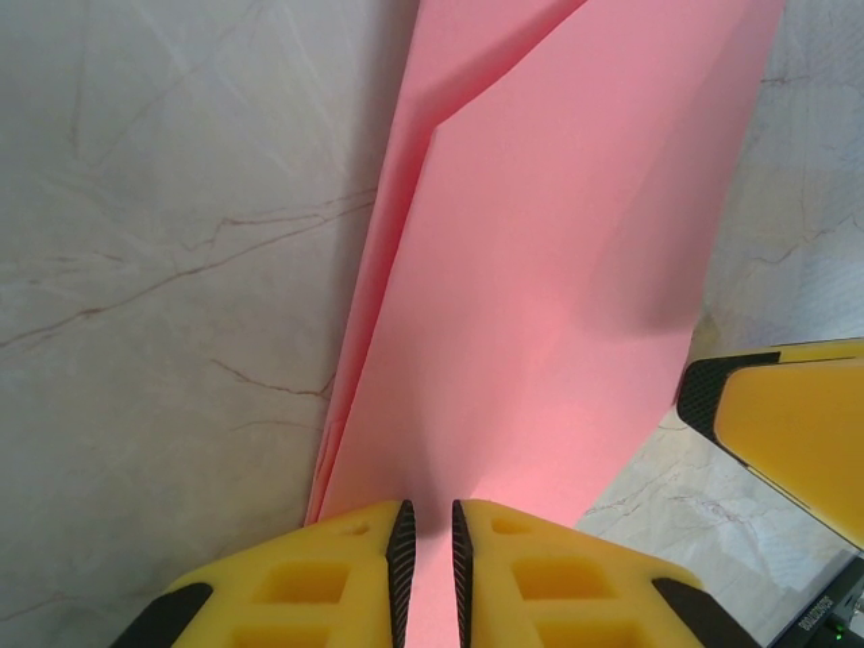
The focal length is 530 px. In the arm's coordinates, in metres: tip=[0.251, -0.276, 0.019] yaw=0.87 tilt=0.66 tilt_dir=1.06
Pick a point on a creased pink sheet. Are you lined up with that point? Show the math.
Creased pink sheet: pixel (537, 297)
Going straight down, the gripper lands at: (420, 519)
Error right in the image ≈ 0.025 m
Error up in the image ≈ 0.037 m
Image right, in the arm's axes = (cos(yaw), sin(yaw)) = (cos(0.87), sin(0.87)) = (0.645, 0.764)
Image up, in the arm's axes = (-sin(yaw), cos(yaw)) = (-0.764, 0.645)
Move = error right · image right + error up · image up = 0.025 · (0.645, 0.764) + 0.037 · (-0.764, 0.645) = (-0.012, 0.043) m
New position = tip + move = (0.251, -0.276) + (-0.012, 0.043) = (0.239, -0.233) m
Length of the move = √((-0.012)² + 0.043²) = 0.045 m
Lined up (within 0.02 m)? 0.045 ≥ 0.02, so no
